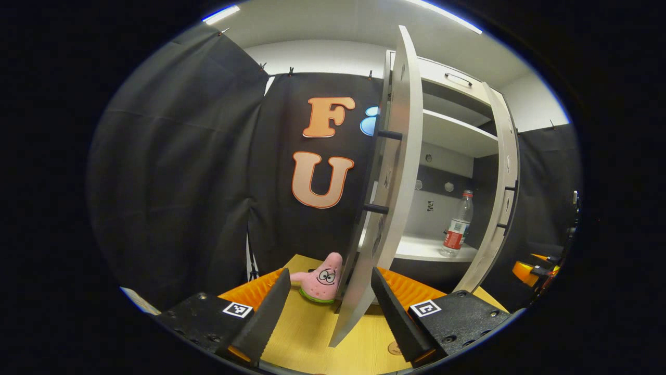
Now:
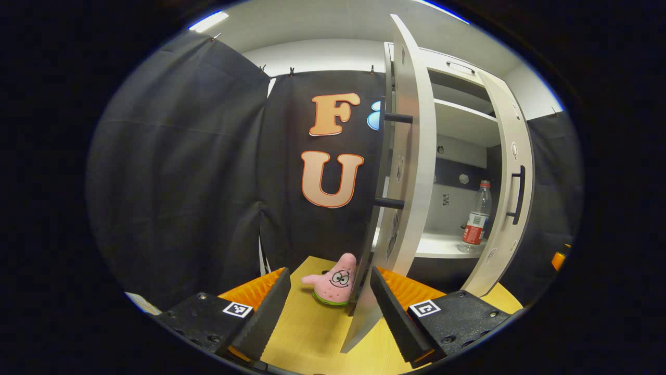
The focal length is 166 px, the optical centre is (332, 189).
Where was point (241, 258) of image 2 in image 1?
[229, 254]
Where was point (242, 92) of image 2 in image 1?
[241, 89]
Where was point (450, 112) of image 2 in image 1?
[440, 123]
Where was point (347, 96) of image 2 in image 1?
[343, 99]
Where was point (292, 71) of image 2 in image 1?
[291, 70]
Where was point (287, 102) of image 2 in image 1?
[284, 102]
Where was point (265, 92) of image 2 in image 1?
[262, 91]
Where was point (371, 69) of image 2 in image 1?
[369, 74]
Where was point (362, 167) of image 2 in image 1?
[352, 171]
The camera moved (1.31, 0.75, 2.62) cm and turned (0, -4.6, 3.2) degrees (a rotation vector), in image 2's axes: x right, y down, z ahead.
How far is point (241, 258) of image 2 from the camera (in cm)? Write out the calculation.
In image 1: (229, 254)
Lens distortion: too large to triangulate
Depth by eye ~ 76.1 cm
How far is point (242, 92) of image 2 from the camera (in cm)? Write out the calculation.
In image 1: (241, 89)
Lens distortion: too large to triangulate
Depth by eye ~ 68.6 cm
